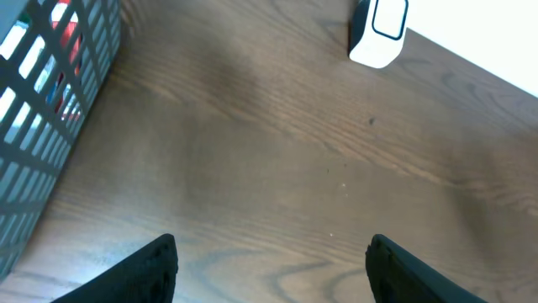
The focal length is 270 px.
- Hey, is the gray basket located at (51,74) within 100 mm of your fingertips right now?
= No
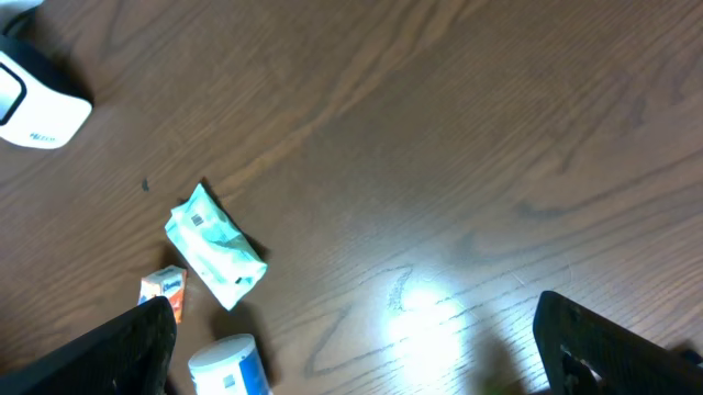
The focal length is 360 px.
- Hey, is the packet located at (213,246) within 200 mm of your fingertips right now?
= No
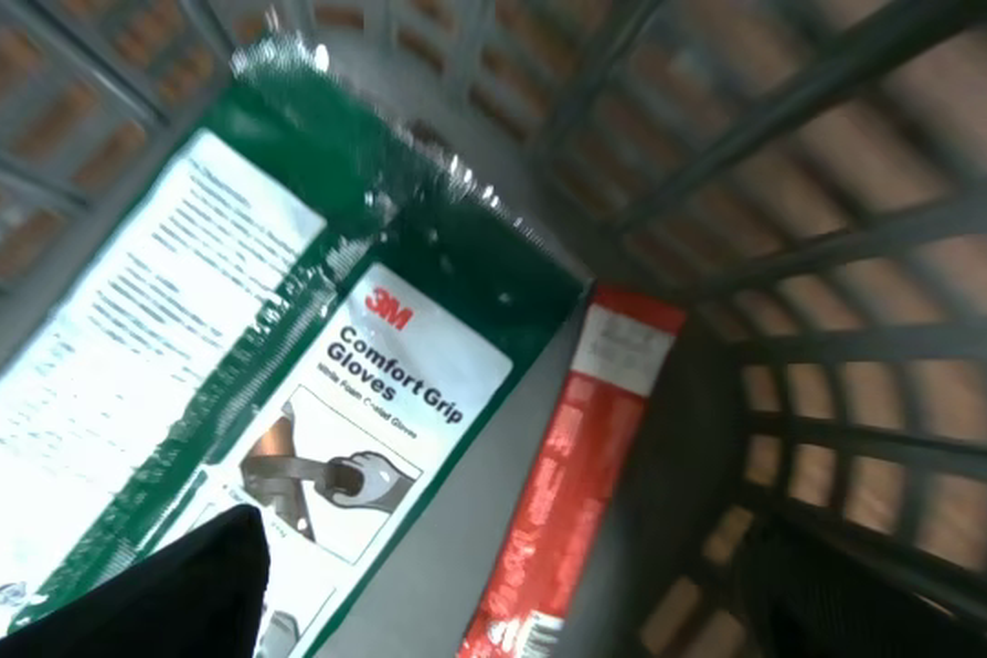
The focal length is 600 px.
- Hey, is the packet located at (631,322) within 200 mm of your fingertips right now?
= Yes
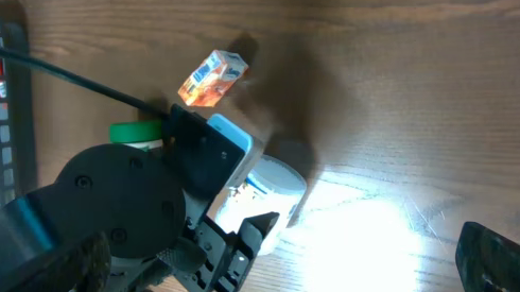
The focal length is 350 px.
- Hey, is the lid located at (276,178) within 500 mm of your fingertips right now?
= Yes
